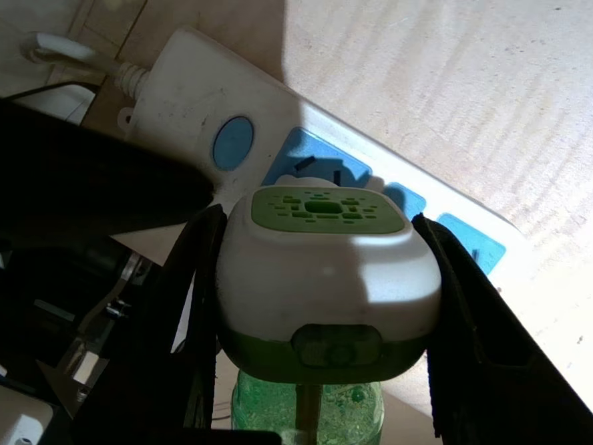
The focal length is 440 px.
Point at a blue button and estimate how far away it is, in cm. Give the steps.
Location: (232, 144)
Endpoints: (220, 168), (245, 117)
Size in pixels = sqrt((245 - 220)**2 + (168 - 117)**2) = 57 px
Actual size ~ 2.3 cm
Depth = focal length * actual size / size in pixels = 440 * 2.3 / 57 = 17.8 cm
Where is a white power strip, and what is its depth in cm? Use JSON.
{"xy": [220, 117], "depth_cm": 17.6}
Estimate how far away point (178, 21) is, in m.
0.173
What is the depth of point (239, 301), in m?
0.083
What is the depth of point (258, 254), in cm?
8.4
